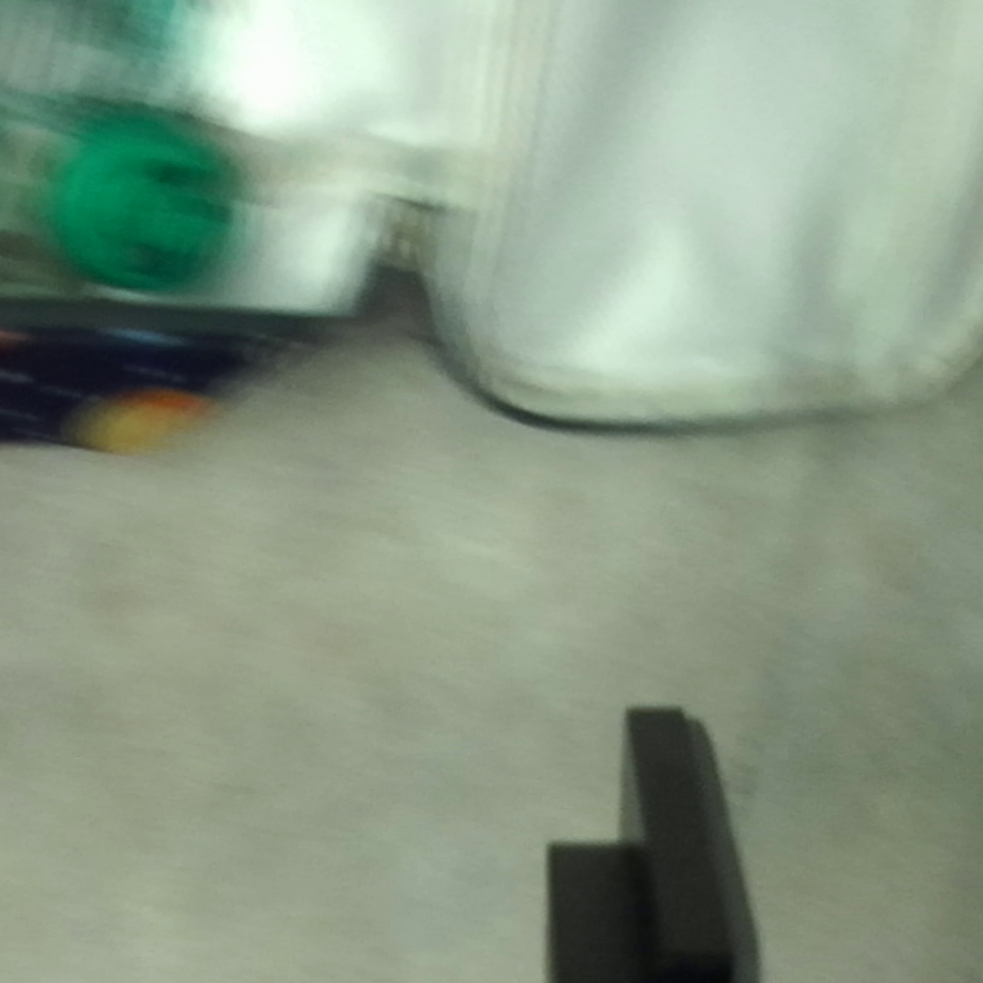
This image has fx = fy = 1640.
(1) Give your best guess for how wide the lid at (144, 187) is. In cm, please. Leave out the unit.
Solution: 3.2
